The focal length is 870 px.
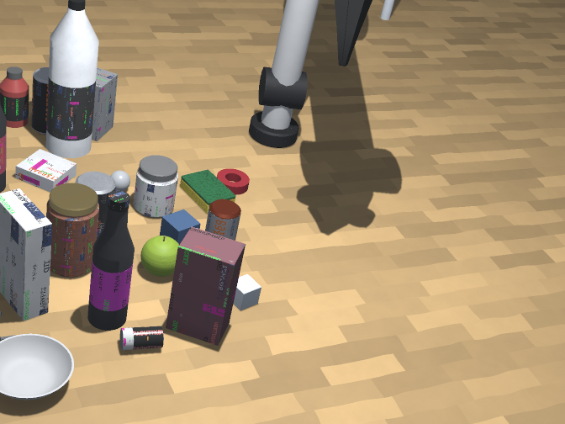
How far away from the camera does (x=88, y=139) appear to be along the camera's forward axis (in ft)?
5.567

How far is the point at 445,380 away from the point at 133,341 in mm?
495

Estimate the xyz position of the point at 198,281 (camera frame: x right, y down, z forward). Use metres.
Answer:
(-0.124, 0.103, 1.286)

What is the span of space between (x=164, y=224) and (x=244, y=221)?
178 millimetres

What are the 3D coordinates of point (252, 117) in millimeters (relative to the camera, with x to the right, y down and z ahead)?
(-65, -207, 1895)

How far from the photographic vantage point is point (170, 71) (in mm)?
2072

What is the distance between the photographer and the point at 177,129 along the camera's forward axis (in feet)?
6.093

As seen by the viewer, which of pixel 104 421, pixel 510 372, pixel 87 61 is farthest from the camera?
pixel 87 61

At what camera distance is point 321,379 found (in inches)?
52.28

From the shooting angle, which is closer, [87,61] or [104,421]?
[104,421]

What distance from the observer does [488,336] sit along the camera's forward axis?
4.889 feet

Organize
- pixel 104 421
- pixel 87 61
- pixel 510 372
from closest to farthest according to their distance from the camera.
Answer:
pixel 104 421, pixel 510 372, pixel 87 61

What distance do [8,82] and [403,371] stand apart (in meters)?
0.944

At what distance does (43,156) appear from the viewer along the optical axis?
1626 millimetres

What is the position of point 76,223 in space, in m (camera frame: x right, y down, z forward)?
(-0.321, 0.018, 1.341)

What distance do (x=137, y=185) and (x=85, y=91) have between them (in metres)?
0.217

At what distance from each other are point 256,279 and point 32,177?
1.514 ft

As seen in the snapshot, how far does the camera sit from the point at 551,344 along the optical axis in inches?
59.24

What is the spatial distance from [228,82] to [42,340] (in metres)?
0.994

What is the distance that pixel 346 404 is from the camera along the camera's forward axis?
1297 mm

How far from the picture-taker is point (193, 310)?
131.8cm
